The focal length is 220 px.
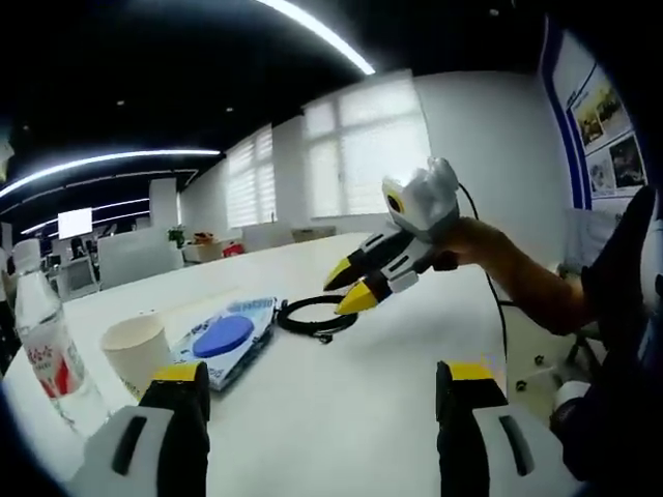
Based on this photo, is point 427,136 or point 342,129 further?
point 342,129

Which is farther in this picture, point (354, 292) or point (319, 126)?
point (319, 126)

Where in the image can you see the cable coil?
[314,315]

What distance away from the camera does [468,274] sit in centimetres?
46.3

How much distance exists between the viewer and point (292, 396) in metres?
0.17

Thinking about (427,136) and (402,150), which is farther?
(402,150)

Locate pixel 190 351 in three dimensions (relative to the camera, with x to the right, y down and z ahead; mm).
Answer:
(-172, 110, 219)

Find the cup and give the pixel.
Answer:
(135, 354)

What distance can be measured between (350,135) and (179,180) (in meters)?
5.03

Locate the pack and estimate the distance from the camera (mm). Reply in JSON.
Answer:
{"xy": [223, 338], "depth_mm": 248}

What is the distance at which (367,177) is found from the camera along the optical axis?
95.51 inches

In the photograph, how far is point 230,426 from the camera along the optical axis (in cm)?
13.0

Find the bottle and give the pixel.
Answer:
(40, 346)

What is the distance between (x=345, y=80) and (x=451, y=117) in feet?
4.92

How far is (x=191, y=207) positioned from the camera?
17.869 feet

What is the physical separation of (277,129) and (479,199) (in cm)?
310.9

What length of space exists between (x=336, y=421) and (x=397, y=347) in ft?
0.41

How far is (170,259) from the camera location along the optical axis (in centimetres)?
96.9

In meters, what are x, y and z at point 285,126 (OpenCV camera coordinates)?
(-0.669, -2.176, 2.957)

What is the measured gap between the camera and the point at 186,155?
3.76m

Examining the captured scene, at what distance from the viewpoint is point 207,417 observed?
0.227 ft
